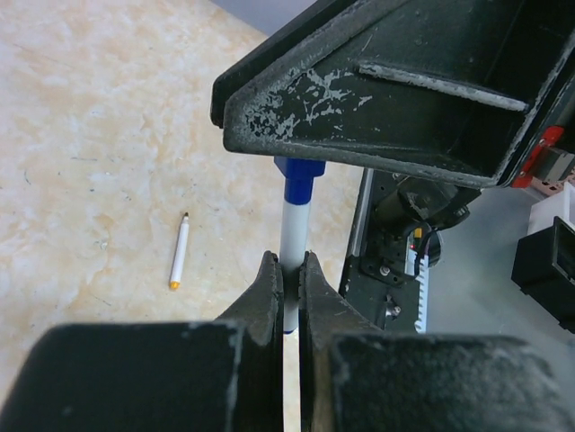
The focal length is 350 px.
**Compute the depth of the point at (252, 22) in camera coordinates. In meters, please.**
It's about 0.604m away.

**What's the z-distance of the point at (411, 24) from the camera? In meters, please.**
0.082m, roughly.

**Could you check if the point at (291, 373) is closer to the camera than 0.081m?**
no

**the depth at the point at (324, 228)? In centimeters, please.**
About 47.7cm.

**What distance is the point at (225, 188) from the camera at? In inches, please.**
Maybe 17.2in.

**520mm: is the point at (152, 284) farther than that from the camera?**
no

